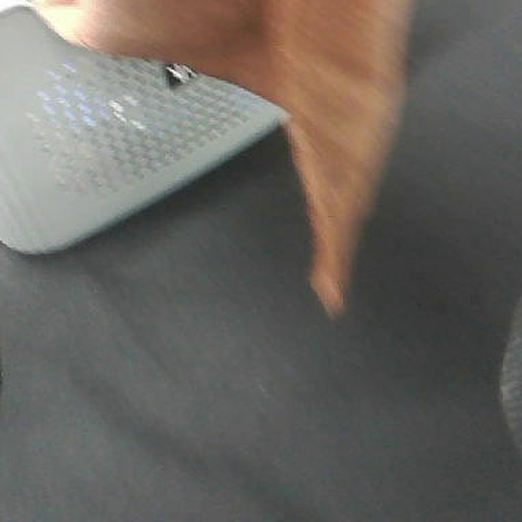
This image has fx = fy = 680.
gap between jaw tips and the basket seen at (x=88, y=140) (meters)? Leave out the unit. 0.26
